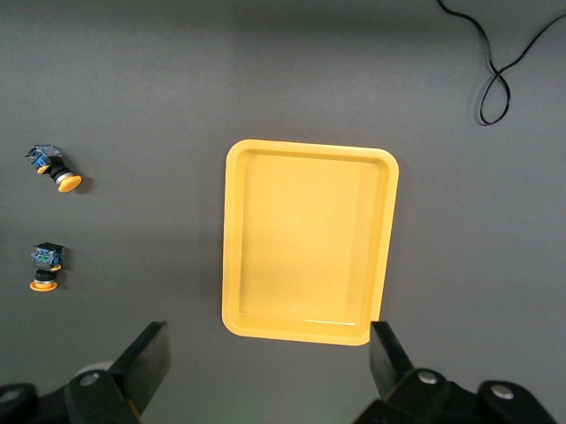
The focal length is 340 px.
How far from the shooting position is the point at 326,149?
51.8cm

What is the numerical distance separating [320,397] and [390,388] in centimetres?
59.7

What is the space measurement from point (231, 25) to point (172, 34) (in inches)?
3.61

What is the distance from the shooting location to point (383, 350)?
0.13 metres

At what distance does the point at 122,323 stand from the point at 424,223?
56.8 centimetres

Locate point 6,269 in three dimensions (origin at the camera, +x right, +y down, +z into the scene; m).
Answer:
(-0.513, 0.104, 0.623)

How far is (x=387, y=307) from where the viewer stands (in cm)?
59.5

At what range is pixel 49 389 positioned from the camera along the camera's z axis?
0.67 m

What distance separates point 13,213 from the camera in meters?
0.60

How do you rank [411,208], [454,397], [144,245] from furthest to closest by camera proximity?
[144,245]
[411,208]
[454,397]

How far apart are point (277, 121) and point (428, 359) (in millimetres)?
496

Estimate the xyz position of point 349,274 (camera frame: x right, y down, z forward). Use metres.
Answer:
(0.110, 0.104, 0.584)

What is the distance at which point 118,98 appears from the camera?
54.7 cm

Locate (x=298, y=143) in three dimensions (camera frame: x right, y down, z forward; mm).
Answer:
(20, -106, 519)

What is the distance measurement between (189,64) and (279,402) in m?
0.62

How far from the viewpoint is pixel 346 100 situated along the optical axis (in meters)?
0.53

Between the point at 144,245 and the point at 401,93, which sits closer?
the point at 401,93

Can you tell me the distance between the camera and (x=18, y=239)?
610mm

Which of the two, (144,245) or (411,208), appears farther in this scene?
(144,245)

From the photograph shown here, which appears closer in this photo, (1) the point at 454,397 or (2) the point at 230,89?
(1) the point at 454,397

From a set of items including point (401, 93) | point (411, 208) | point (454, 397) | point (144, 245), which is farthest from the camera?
point (144, 245)

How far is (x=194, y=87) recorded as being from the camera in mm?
536

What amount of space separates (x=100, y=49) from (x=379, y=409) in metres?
0.63
